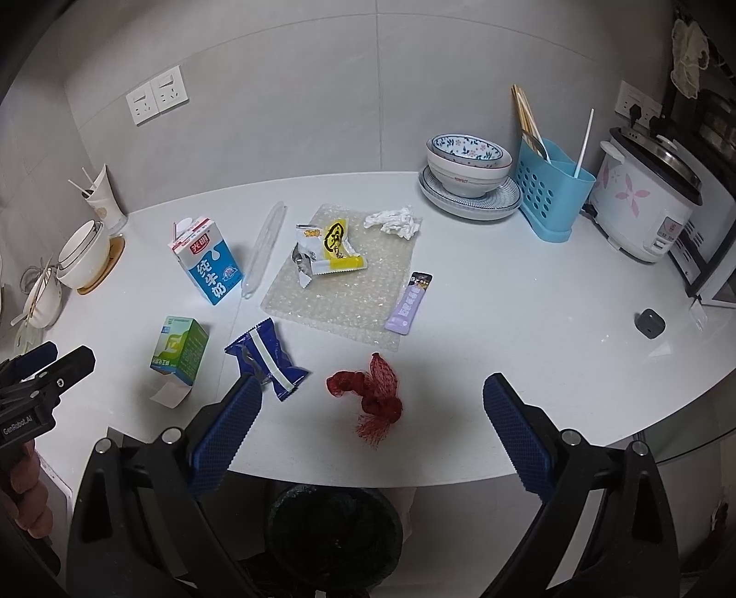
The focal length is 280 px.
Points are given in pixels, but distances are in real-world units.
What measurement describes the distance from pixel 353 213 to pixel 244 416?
0.41 meters

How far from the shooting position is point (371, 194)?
19.53 inches

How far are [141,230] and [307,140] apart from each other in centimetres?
46.2

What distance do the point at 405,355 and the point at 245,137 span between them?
0.51 metres

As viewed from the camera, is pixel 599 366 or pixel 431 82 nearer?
pixel 599 366

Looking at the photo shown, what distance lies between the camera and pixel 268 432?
0.26 metres

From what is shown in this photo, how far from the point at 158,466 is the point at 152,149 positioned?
716 mm

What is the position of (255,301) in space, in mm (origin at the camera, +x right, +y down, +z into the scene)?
(-162, 2, 360)

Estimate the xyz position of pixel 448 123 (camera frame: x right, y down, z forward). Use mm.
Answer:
(139, -333, 449)

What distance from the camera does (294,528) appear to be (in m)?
0.44

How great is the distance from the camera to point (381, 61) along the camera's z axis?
0.35 metres

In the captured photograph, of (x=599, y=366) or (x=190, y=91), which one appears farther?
(x=190, y=91)

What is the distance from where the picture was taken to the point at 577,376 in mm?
276

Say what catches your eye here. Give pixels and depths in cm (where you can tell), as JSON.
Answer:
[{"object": "blue utensil holder", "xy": [549, 190], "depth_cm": 36.6}, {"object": "red net", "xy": [372, 393]}, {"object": "rice cooker", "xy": [644, 198]}]

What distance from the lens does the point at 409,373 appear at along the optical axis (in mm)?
296

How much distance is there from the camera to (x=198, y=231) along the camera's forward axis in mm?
294

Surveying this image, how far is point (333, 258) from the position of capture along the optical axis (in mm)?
353
